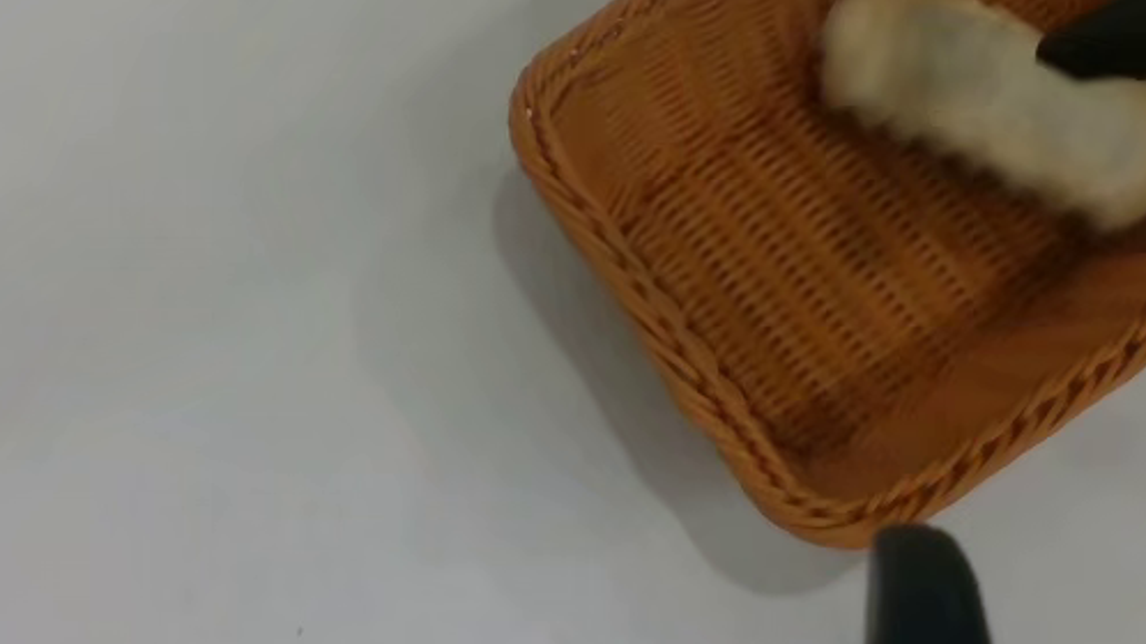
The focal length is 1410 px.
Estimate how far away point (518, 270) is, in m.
0.52
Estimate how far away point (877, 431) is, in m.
0.49
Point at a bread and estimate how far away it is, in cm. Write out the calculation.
Location: (999, 102)
Edges: (973, 169), (1035, 31)
Size in the image = sqrt((1035 - 973)^2 + (169 - 31)^2) = 151 px
Actual size: about 5.5 cm
Distance = focal length * actual size / size in the image = 1410 * 5.5 / 151 = 51.4 cm
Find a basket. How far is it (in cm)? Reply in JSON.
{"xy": [633, 290], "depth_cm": 43.0}
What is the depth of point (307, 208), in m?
0.52
